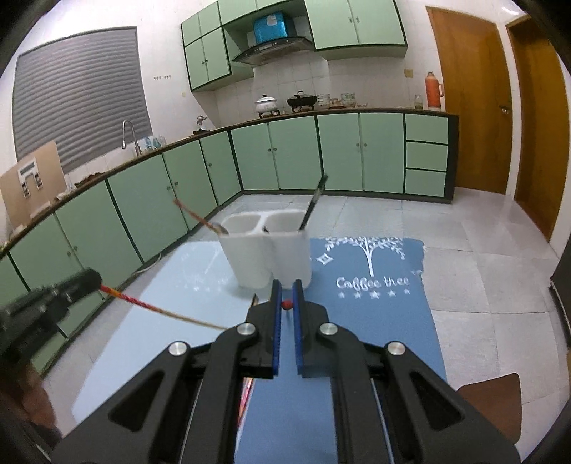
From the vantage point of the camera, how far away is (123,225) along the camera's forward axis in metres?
1.207

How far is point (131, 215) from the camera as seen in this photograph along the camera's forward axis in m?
1.258

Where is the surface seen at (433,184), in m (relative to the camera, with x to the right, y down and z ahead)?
(1.226, -0.411, 1.503)

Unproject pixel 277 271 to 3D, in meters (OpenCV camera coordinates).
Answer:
(-0.015, 0.064, 0.367)

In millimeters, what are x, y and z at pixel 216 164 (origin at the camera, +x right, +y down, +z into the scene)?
(-679, -670, 1968)

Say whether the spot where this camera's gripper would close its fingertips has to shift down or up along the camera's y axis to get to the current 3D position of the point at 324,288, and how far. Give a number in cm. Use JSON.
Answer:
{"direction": "down", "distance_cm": 5.9}

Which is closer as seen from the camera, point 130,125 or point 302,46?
point 130,125

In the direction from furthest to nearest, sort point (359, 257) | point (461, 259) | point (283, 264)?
1. point (461, 259)
2. point (359, 257)
3. point (283, 264)

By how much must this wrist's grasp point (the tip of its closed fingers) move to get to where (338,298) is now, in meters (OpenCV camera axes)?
(0.086, 0.072, 0.216)

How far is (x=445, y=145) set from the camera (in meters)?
1.286

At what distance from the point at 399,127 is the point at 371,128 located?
233 millimetres

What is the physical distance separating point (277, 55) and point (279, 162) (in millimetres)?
1242

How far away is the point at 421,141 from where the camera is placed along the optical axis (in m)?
1.373

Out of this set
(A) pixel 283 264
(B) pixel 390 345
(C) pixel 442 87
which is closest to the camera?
(B) pixel 390 345

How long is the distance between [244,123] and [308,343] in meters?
2.217

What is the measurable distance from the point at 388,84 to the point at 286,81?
3.588 ft

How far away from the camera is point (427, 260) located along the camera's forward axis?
3.466 ft

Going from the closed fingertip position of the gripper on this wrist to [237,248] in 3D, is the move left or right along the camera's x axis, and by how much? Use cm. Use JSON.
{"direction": "left", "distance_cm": 8.0}

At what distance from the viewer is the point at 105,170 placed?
1.377m

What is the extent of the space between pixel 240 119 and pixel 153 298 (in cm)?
263.7

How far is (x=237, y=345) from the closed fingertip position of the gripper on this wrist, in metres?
0.066

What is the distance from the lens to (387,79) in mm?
1591

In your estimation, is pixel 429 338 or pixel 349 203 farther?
pixel 349 203

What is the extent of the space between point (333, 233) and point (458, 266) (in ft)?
2.794

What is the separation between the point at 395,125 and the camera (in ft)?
4.614

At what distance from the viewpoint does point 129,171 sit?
46.34 inches

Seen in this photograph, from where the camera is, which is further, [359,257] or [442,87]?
[442,87]
